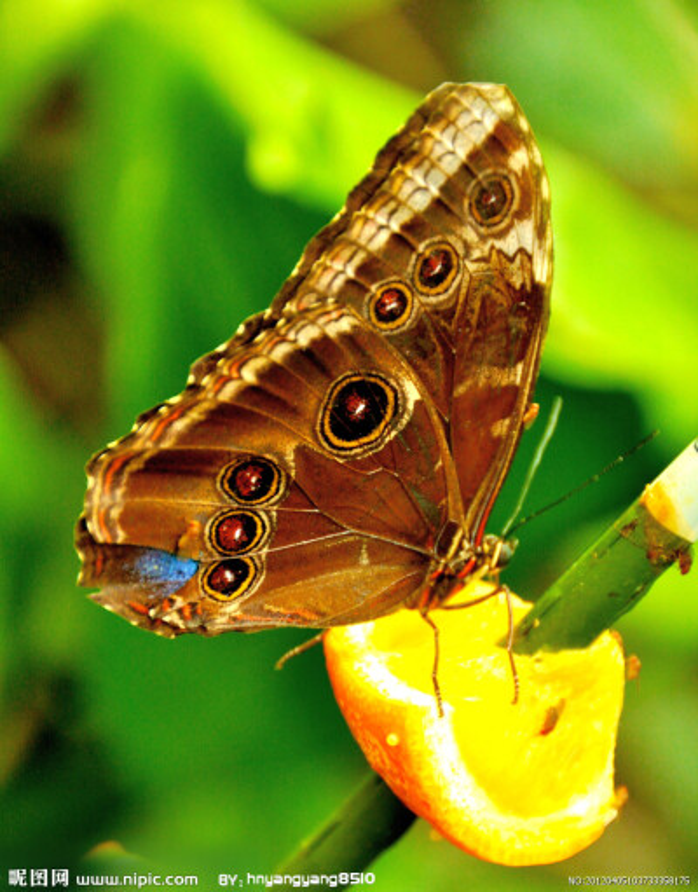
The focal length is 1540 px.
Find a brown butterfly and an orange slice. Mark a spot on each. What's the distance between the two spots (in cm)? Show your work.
Brown butterfly: pixel (349, 404), depth ≈ 24.9 cm
Orange slice: pixel (482, 730), depth ≈ 22.1 cm
Gap across the image ≈ 5.1 cm
Depth gap = 24.9 - 22.1 = 2.8 cm
Straight-line distance = √(gap across the image² + depth gap²) = √(5.1² + 2.8²) = 5.8 cm
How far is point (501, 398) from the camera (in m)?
0.242
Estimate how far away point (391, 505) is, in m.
0.251
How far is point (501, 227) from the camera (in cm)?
24.2
